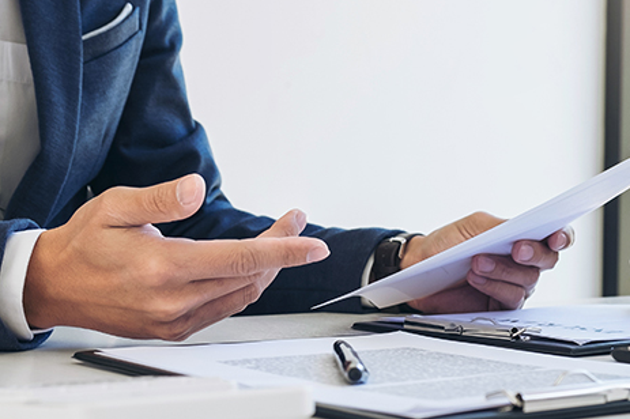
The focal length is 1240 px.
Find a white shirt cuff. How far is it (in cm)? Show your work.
Pixel: (15, 283)
Endpoints: (12, 332), (21, 230)
Apparent span = √((21 − 12)² + (332 − 230)²) = 102 px
True span ≈ 6.7 cm
Distance = focal length × true span ÷ apparent span = 1240 × 6.7 ÷ 102 = 81.5 cm
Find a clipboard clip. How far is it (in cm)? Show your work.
Pixel: (470, 328)
Endpoints: (403, 323), (539, 333)
Apparent span = √((539 − 403)² + (333 − 323)²) = 136 px
True span ≈ 9.5 cm
Distance = focal length × true span ÷ apparent span = 1240 × 9.5 ÷ 136 = 86.6 cm
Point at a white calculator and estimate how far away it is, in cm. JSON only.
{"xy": [124, 408], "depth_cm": 52.7}
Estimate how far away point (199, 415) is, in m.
0.540
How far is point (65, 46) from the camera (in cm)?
115.3
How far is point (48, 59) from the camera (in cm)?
113.7
